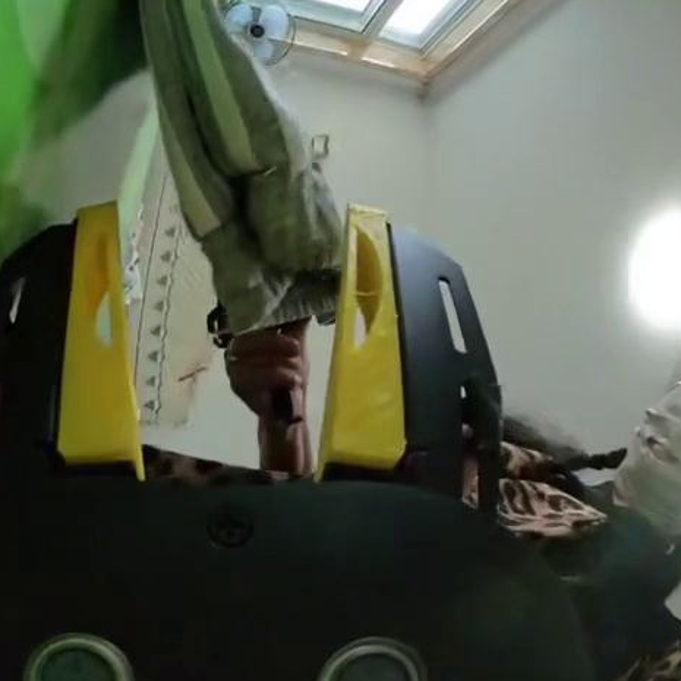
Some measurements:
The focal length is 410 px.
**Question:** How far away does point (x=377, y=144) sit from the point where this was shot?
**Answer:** 12.4 feet

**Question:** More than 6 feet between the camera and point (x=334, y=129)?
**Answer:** Yep

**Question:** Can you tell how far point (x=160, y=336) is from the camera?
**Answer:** 10.3 feet

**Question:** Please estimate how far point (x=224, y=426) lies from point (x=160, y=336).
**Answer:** 3.3 feet

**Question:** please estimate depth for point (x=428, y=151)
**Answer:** 13.1 feet

